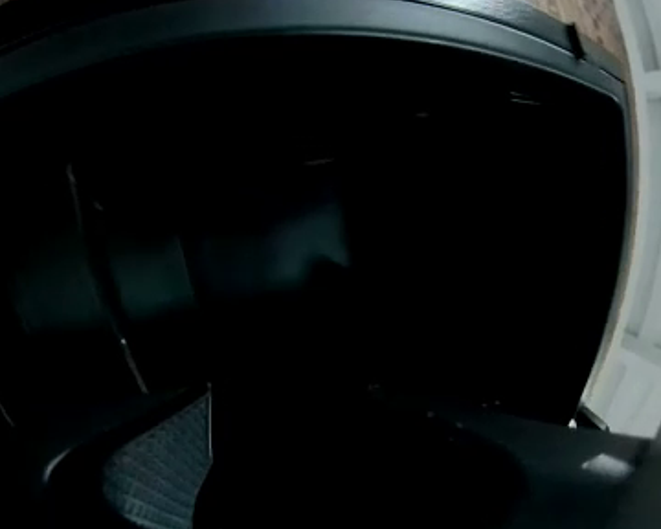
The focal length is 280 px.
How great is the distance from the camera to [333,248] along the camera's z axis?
0.404 m

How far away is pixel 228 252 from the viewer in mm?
356

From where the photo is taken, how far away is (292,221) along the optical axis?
376 millimetres

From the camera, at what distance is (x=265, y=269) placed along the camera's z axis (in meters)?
0.379
